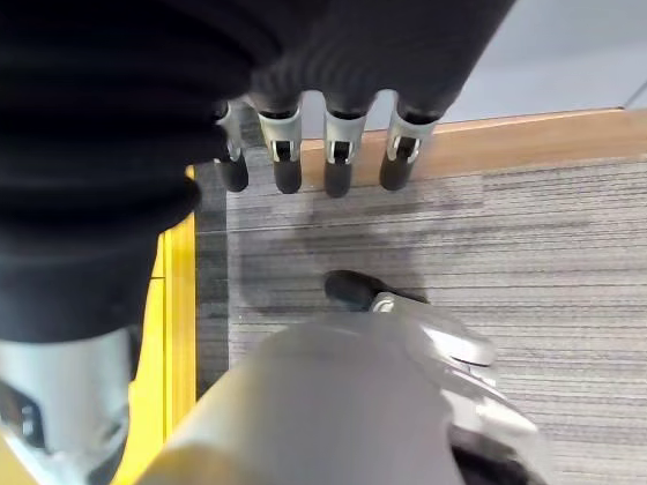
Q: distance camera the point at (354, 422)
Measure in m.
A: around 0.096 meters
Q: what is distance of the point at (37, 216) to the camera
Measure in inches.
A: around 1.8 inches
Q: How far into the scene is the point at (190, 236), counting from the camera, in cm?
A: around 51.1 centimeters
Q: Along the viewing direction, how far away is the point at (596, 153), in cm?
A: around 51.8 centimeters
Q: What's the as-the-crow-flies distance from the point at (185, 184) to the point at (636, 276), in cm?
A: around 65.7 centimeters
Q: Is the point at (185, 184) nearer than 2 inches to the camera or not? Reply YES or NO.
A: NO
